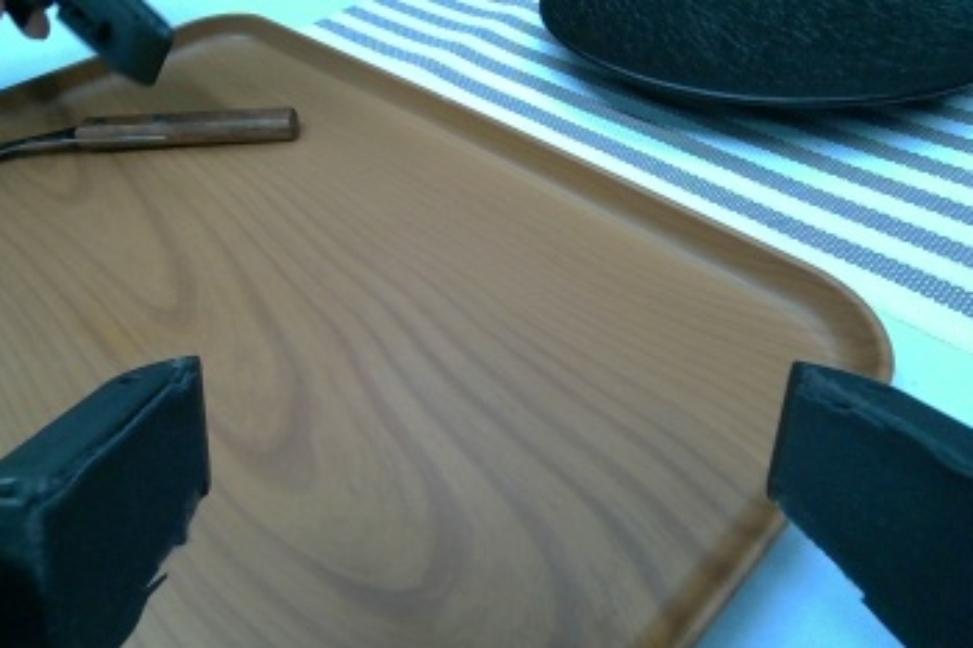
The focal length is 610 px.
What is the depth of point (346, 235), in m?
0.222
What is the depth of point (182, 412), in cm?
7.5
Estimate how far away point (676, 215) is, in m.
0.203
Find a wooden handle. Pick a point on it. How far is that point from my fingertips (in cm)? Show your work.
Where the fingertips would meet: pixel (474, 368), depth ≈ 11.2 cm
Wooden handle: pixel (237, 126), depth ≈ 26.9 cm
Forward = object depth - fingertip depth = 26.9 - 11.2 = 15.7 cm
Right of the fingertips ≈ -9.3 cm
Down from the fingertips ≈ -9.9 cm
Distance = sqrt(forward^2 + right^2 + down^2) = sqrt(15.7^2 + (-9.3)^2 + (-9.9)^2) = 20.8 cm
